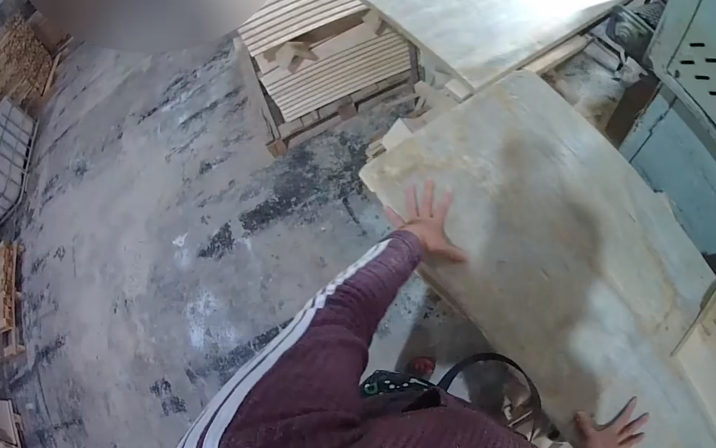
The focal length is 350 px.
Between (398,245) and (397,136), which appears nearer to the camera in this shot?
(398,245)

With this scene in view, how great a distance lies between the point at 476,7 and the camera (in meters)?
0.79

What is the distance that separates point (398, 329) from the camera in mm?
1316

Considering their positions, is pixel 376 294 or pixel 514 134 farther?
pixel 514 134

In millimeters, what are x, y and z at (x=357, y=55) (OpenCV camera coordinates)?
(-13, -726, 1410)

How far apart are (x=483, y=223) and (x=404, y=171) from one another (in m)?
0.18

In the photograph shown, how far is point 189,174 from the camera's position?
5.938ft

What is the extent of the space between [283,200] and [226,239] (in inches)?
13.61

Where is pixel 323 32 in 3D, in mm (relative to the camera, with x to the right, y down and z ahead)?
(-159, -792, 1313)

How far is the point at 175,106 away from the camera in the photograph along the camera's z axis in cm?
211.1

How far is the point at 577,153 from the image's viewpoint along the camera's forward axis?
620 mm

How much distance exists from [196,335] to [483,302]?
140.6 centimetres

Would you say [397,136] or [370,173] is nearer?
[370,173]

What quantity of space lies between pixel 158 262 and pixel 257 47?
1226 mm

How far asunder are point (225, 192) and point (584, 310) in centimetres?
166.2

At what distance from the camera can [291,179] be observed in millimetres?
1689

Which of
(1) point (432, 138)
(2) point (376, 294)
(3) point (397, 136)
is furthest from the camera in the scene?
(3) point (397, 136)

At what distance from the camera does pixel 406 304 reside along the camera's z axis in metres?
1.35

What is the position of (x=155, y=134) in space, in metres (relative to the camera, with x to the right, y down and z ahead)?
(-1.378, -0.552, 2.037)

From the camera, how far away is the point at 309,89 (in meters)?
1.48

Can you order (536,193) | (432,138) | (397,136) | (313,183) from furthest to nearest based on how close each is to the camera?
(313,183) → (397,136) → (432,138) → (536,193)

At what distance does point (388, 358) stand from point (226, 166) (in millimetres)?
1252

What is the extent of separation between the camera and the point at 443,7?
0.81 meters
